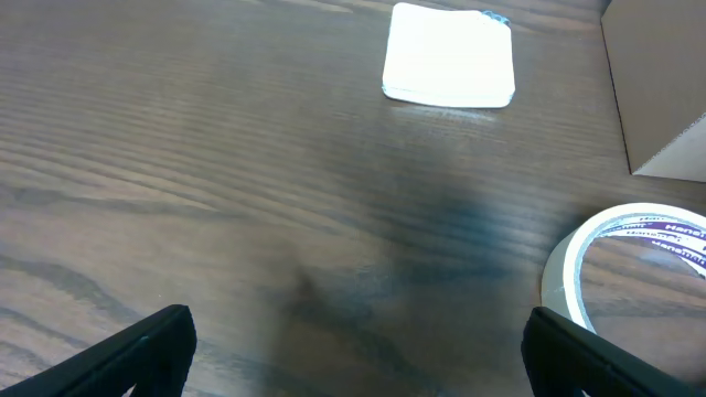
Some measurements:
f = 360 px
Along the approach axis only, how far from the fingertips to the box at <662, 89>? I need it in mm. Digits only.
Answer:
115
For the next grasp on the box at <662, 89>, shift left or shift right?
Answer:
right
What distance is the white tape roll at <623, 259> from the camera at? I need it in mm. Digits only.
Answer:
176
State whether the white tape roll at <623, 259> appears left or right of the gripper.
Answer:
right
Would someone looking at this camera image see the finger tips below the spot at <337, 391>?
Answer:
no
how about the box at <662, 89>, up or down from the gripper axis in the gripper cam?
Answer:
up
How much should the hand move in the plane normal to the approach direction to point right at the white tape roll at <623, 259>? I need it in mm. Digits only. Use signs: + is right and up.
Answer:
134, -32
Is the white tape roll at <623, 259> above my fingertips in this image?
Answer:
yes
